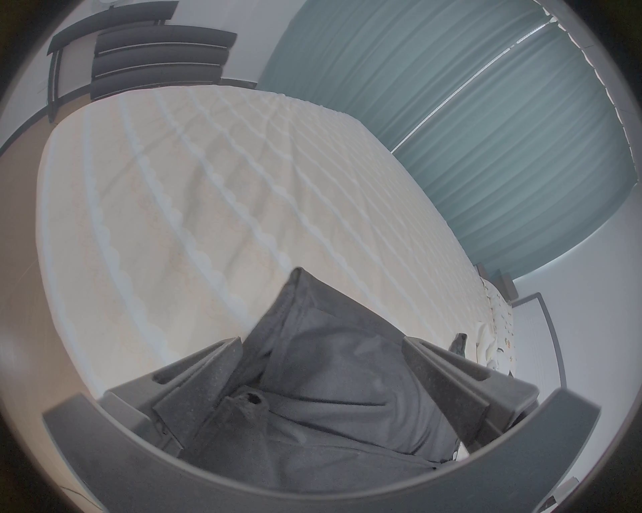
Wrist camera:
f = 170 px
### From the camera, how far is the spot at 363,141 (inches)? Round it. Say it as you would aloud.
twenty-nine inches

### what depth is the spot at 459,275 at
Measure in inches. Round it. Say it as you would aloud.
twenty-seven inches

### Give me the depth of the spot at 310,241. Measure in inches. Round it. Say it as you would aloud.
ten inches

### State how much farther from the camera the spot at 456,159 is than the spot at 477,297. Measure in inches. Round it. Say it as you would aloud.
ten inches

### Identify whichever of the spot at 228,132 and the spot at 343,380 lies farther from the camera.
the spot at 228,132

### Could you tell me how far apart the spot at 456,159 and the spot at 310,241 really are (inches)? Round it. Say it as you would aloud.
sixty inches

